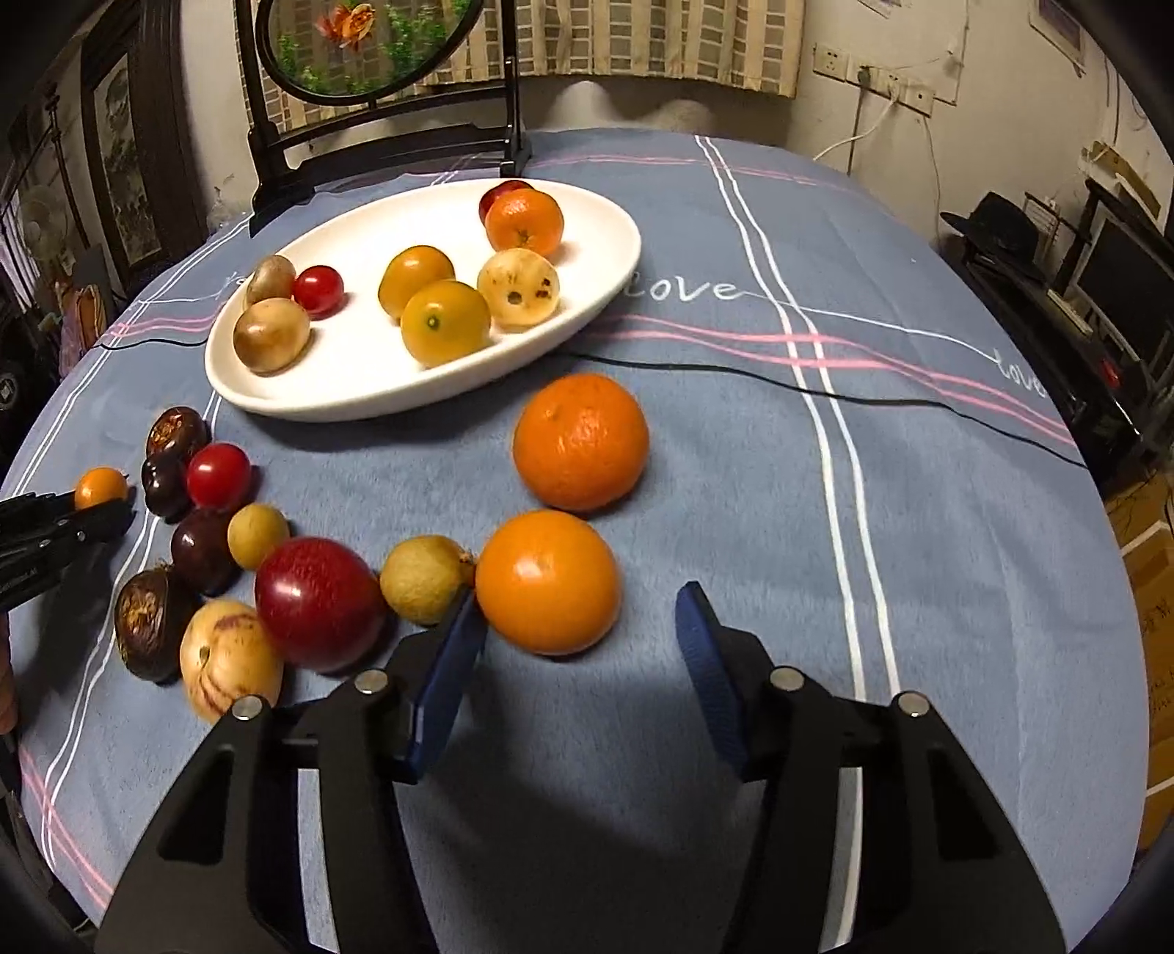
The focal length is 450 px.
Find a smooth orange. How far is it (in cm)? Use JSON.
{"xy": [548, 574], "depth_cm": 10.3}
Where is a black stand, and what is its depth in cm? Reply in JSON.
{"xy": [283, 187], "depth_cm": 41.2}
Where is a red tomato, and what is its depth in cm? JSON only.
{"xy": [320, 286], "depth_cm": 21.2}
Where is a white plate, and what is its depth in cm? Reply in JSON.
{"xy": [356, 369], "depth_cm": 19.6}
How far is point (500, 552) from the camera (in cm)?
10.9
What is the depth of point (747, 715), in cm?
6.9
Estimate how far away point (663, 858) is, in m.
0.084
